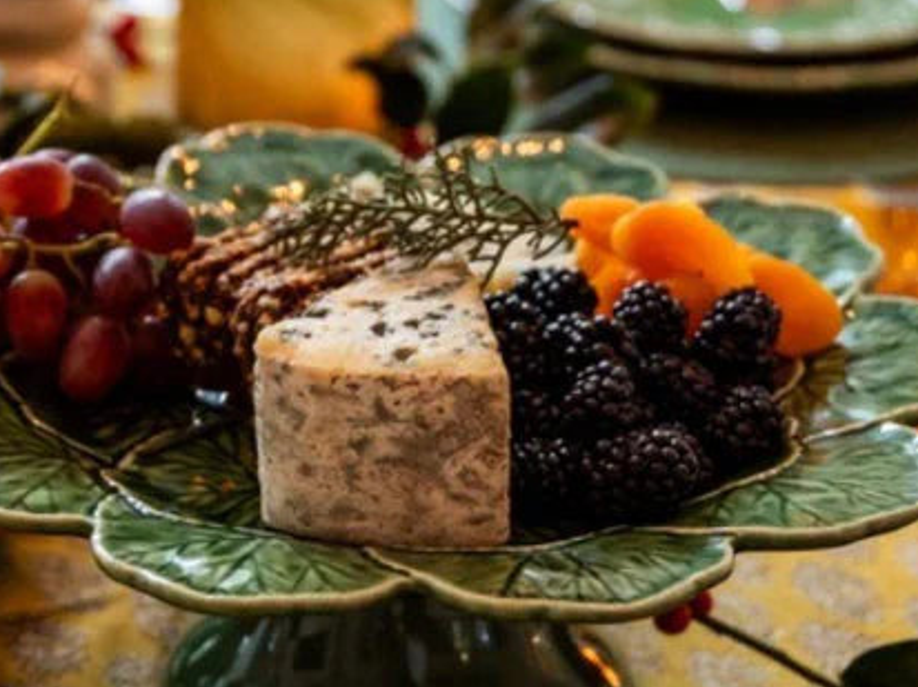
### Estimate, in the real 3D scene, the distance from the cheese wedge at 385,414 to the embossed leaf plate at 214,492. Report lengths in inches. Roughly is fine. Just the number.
3

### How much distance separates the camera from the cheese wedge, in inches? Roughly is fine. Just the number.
38

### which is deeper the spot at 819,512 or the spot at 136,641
spot at 136,641

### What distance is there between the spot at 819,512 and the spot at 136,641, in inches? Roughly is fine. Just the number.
10

